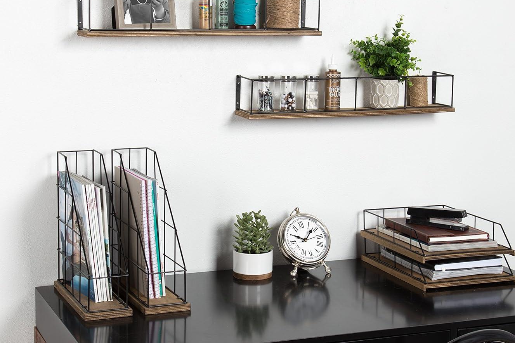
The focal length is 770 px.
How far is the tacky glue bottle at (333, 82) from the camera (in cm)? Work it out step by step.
Endpoints: (333, 59), (332, 110)
True span ~ 14.3 cm
Span in pixels = sqrt((333 - 332)**2 + (110 - 59)**2) = 51 px
Distance = focal length * true span / span in pixels = 770 * 14.3 / 51 = 215.9 cm
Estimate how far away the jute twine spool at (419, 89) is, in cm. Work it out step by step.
Endpoints: (417, 76), (417, 107)
True span ~ 9.1 cm
Span in pixels = 107 - 76 = 31 px
Distance = focal length * true span / span in pixels = 770 * 9.1 / 31 = 226.0 cm
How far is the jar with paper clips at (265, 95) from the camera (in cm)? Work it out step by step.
Endpoints: (266, 75), (265, 111)
True span ~ 9.8 cm
Span in pixels = sqrt((266 - 265)**2 + (111 - 75)**2) = 36 px
Distance = focal length * true span / span in pixels = 770 * 9.8 / 36 = 209.6 cm
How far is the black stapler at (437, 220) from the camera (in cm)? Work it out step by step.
Endpoints: (407, 217), (468, 227)
True span ~ 17.1 cm
Span in pixels = sqrt((468 - 407)**2 + (227 - 217)**2) = 62 px
Distance = focal length * true span / span in pixels = 770 * 17.1 / 62 = 212.4 cm
